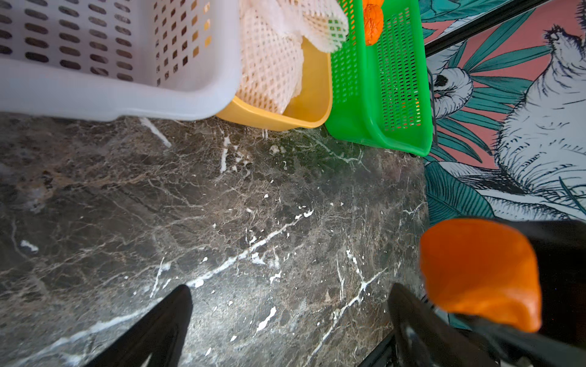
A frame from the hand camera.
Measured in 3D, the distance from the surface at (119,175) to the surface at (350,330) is 0.383 m.
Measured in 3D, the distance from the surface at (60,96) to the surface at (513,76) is 0.904 m.
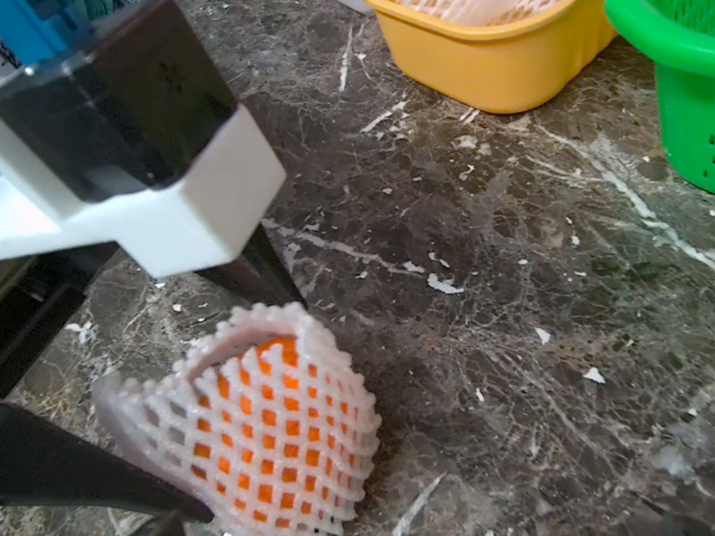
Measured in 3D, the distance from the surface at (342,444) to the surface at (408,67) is 0.250 m.
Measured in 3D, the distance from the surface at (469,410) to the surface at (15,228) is 0.173 m.
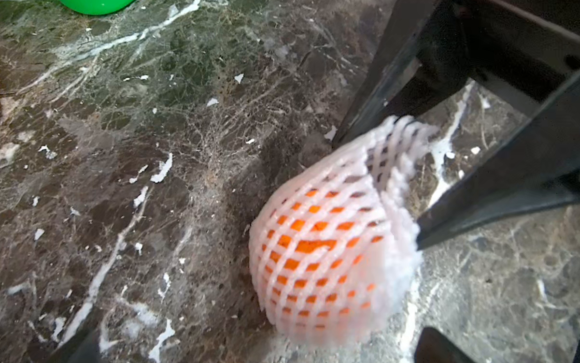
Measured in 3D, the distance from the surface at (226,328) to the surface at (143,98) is 0.153 m.
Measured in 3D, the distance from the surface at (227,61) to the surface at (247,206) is 0.110 m.
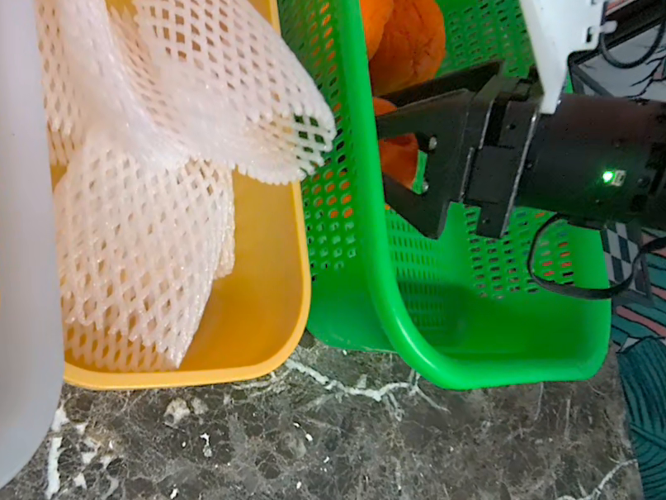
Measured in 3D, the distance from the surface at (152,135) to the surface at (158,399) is 0.127 m.
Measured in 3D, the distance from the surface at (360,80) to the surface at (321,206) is 0.062 m.
